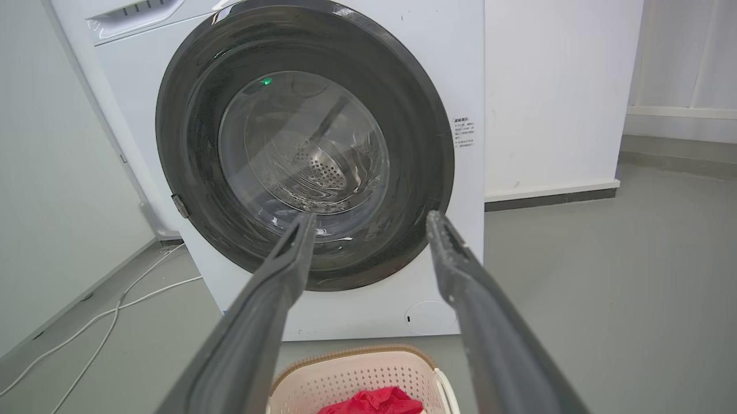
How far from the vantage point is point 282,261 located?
0.091m

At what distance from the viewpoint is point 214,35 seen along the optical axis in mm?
396

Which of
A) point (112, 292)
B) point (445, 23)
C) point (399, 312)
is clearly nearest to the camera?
point (445, 23)

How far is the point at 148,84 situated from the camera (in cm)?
46.1

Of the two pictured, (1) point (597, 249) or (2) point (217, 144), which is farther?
(1) point (597, 249)

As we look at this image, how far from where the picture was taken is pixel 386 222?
0.508 metres

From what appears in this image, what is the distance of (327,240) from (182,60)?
37.6 centimetres

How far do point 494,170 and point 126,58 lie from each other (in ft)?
3.595

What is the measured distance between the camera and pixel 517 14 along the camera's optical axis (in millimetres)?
837

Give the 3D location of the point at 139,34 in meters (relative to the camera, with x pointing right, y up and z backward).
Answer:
(-0.355, 0.266, -0.429)

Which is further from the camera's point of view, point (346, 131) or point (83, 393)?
point (83, 393)

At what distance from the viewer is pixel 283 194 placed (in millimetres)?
575

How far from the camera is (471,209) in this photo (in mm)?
516

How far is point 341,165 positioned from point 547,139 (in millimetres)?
859

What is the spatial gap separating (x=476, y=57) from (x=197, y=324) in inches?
41.87

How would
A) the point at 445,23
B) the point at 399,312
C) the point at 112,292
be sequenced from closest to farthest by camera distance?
the point at 445,23 → the point at 399,312 → the point at 112,292

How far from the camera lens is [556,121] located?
97.5 cm

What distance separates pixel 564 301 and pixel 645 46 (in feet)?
3.842

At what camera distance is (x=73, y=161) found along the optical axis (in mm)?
1047

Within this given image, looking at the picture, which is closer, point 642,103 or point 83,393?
point 83,393

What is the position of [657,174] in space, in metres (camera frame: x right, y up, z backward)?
(1.290, 0.128, -1.192)

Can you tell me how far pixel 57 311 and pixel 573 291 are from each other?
1.684 meters

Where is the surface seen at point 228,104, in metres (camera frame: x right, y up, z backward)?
(-0.228, 0.164, -0.468)
